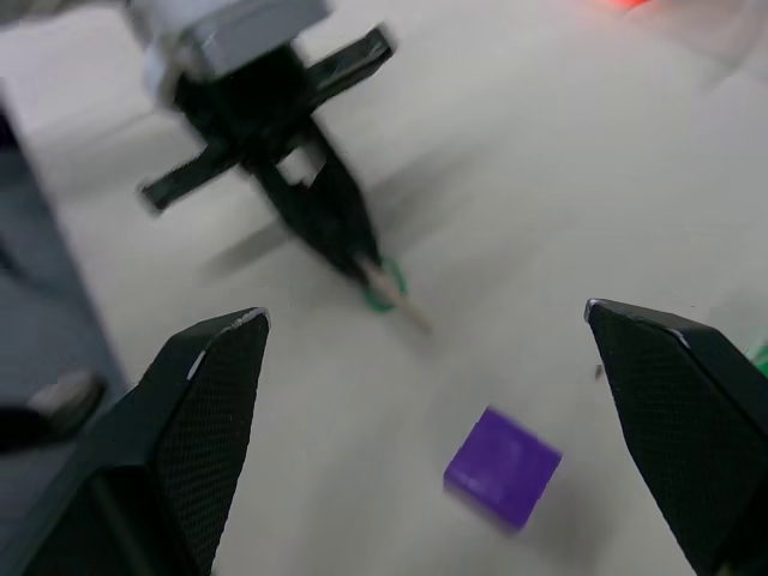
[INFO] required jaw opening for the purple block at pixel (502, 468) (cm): 2.8
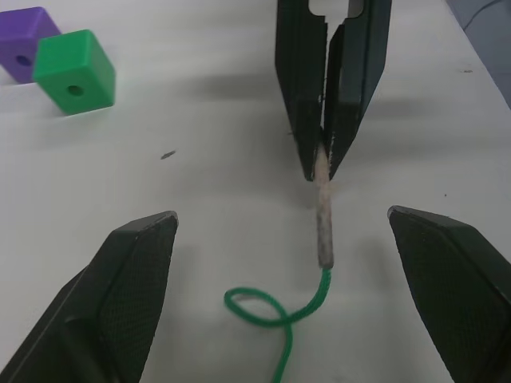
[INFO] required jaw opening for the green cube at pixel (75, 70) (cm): 4.3
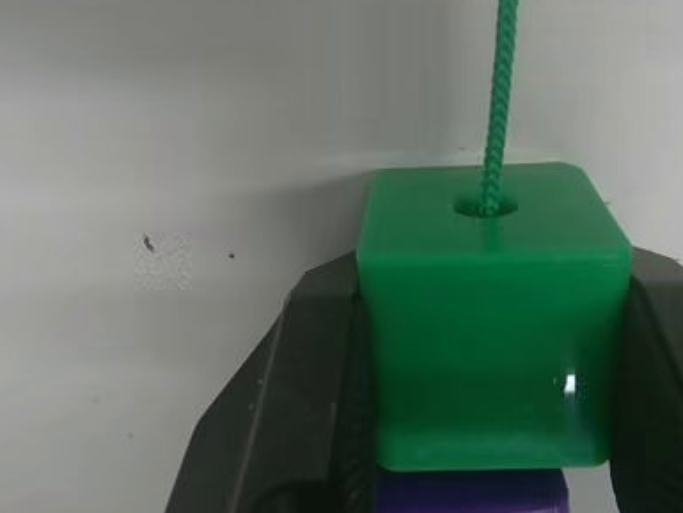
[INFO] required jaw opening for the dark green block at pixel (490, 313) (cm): 2.7
